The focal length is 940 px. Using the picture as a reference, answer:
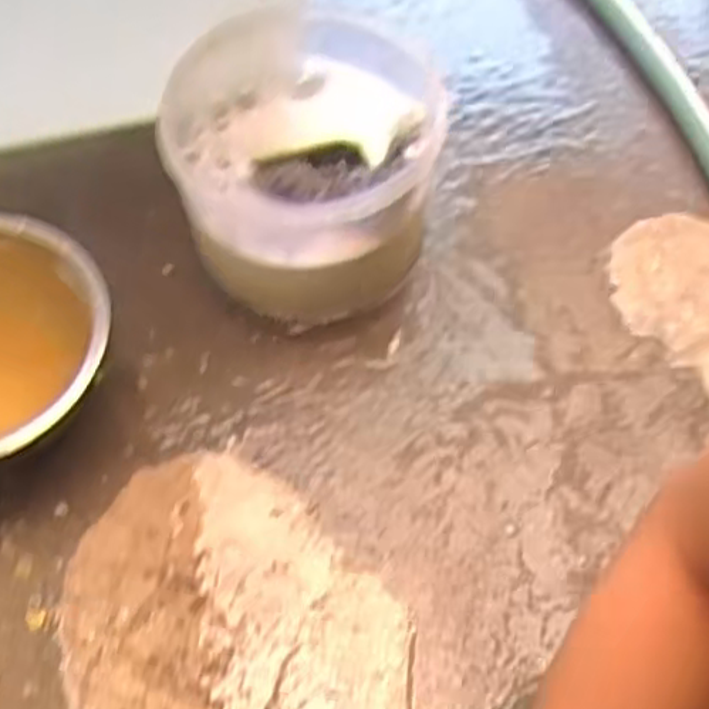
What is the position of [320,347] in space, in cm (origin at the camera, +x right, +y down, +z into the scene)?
(-2.3, -0.4, 62.3)

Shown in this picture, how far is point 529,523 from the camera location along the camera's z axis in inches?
22.41

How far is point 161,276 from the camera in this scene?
2.133 feet

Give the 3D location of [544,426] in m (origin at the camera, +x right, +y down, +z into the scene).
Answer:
(0.122, 0.047, 0.605)

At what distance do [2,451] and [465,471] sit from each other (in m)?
0.278

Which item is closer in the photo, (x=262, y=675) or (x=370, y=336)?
(x=262, y=675)

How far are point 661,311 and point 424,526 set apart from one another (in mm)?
230

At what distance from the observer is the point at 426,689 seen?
1.705ft

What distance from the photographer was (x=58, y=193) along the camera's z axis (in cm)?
66.5

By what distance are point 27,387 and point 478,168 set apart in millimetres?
366

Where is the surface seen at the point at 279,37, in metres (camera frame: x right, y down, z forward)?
(-0.049, -0.204, 0.628)

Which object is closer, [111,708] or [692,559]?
[692,559]

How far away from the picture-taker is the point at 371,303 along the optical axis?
0.636 meters

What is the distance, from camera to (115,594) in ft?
1.785

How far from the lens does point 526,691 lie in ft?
1.701

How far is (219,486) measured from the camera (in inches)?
22.73

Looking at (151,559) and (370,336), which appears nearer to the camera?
(151,559)

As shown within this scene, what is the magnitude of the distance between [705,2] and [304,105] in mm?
417

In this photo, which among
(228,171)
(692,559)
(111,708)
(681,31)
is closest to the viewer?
(692,559)

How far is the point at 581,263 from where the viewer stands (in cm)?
68.0

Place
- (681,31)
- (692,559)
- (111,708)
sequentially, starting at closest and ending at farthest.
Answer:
(692,559)
(111,708)
(681,31)

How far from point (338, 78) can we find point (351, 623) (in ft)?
1.180

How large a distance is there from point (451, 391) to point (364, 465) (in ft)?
0.257
